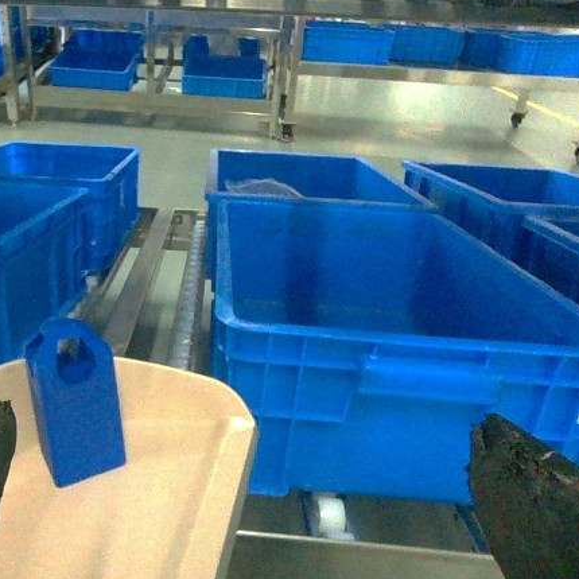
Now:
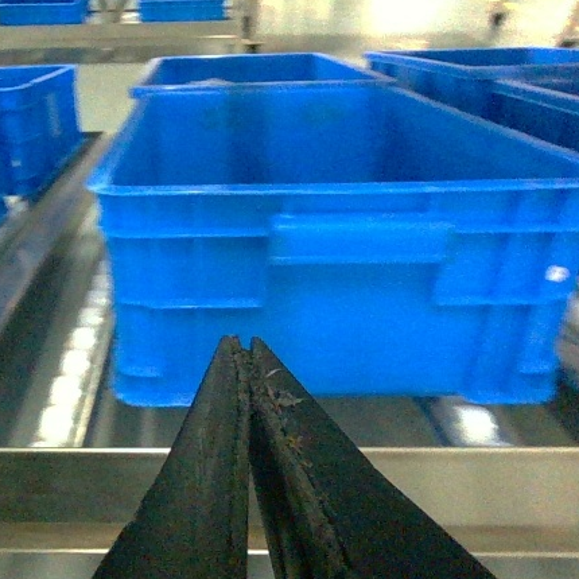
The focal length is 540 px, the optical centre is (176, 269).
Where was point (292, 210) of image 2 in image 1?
[378, 352]
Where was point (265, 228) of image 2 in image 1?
[356, 364]
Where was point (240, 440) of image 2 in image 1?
on the gripper
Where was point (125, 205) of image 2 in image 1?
[247, 336]
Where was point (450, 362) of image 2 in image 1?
hidden
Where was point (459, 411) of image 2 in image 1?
hidden
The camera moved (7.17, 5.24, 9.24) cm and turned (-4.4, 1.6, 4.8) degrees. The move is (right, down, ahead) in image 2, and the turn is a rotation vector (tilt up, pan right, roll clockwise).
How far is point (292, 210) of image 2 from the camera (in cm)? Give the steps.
In image 1: (378, 352)
Lens distortion: small
Without the rotation = (378, 352) rotated by (4.4, -1.6, -4.8) degrees = (364, 293)
Parallax in y = 293 - 210 = 83 px
Pixels from centre = 293 - 269 = 24 px
Depth = (focal length × move down - pixels from centre × move ahead) / parallax = (540 × 5.24 - 24 × 9.24) / 83 = (2829.6 - 221.76) / 83 = 2607.84 / 83 = 31.4 cm
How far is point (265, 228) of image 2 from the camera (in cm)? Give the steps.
In image 1: (356, 364)
Lens distortion: small
Without the rotation = (356, 364) rotated by (4.4, -1.6, -4.8) degrees = (343, 307)
Parallax in y = 307 - 228 = 79 px
Pixels from centre = 307 - 269 = 38 px
Depth = (focal length × move down - pixels from centre × move ahead) / parallax = (540 × 5.24 - 38 × 9.24) / 79 = (2829.6 - 351.12) / 79 = 2478.48 / 79 = 31.4 cm
